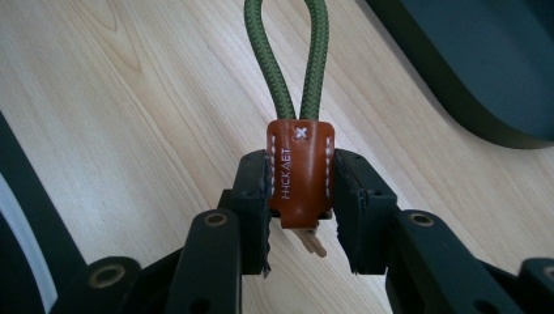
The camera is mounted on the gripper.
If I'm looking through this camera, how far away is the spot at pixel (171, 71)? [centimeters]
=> Roughly 21.6cm
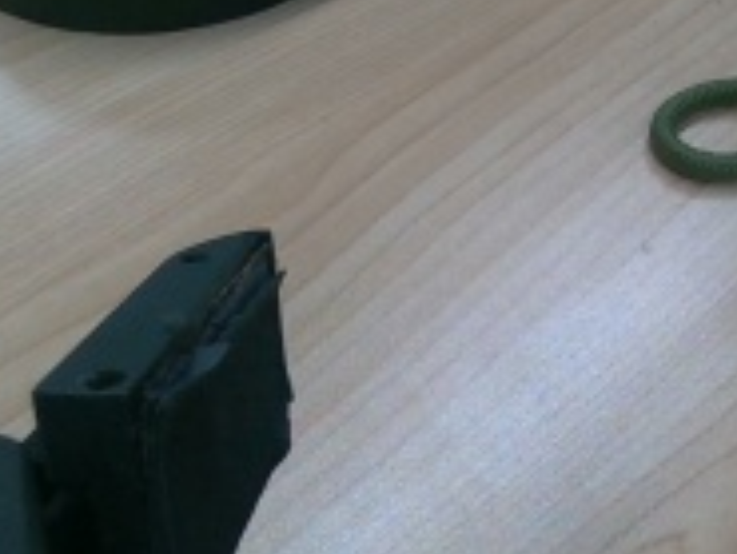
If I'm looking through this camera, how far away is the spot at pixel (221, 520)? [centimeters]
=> Roughly 9.2cm
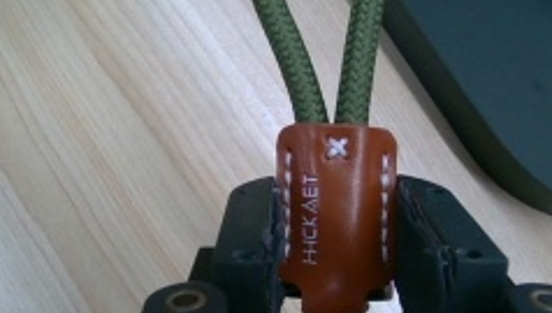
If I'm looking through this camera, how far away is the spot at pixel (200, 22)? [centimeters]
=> Roughly 25.7cm
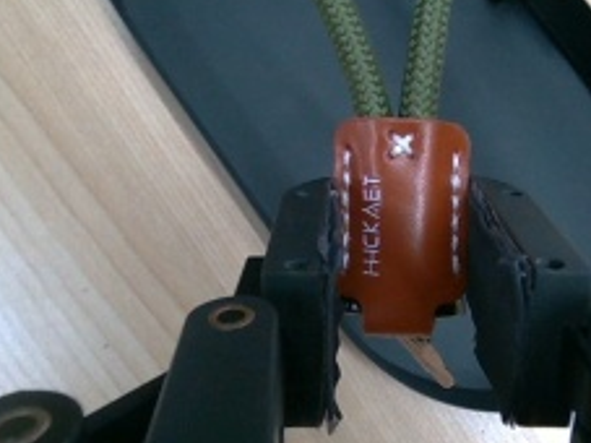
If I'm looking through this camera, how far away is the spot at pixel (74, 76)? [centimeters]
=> Roughly 24.7cm
